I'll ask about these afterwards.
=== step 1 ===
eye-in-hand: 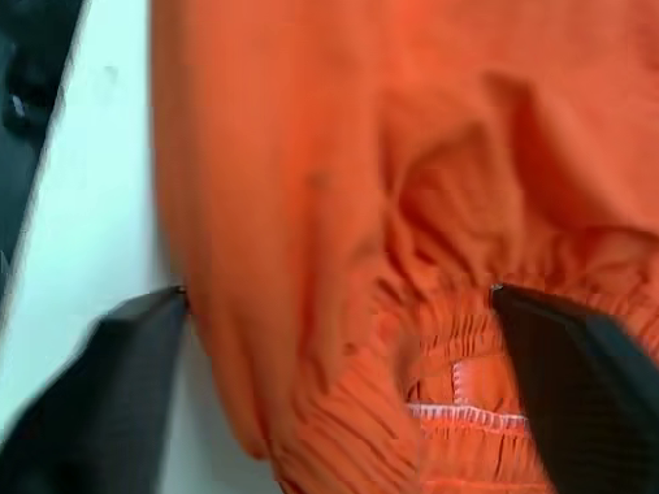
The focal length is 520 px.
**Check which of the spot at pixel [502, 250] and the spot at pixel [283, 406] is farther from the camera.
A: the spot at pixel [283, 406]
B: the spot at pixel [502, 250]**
B: the spot at pixel [502, 250]

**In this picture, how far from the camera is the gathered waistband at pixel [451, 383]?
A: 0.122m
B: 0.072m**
A: 0.122m

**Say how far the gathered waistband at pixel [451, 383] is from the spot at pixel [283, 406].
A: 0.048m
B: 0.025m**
A: 0.048m

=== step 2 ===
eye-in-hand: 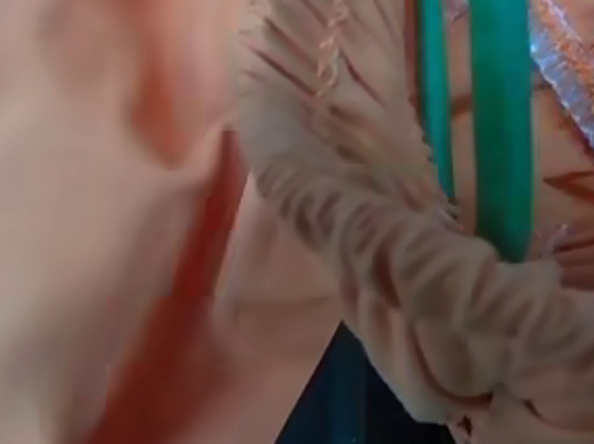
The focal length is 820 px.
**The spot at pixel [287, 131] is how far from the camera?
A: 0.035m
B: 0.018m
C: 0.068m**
C: 0.068m

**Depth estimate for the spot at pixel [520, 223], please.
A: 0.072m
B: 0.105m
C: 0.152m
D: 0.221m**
A: 0.072m

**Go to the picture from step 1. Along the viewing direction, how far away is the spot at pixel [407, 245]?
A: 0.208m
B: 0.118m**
B: 0.118m

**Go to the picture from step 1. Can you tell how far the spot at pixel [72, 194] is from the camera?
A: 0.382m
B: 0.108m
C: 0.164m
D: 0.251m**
B: 0.108m

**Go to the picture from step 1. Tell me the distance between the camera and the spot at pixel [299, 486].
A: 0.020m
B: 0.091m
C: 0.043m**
B: 0.091m

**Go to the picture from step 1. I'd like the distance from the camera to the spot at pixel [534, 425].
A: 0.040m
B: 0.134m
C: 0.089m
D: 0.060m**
C: 0.089m

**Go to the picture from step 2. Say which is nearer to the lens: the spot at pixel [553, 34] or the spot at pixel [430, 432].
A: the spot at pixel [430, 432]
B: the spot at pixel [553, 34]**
A: the spot at pixel [430, 432]

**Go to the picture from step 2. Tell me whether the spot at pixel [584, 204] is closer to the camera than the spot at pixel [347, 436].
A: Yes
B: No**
B: No

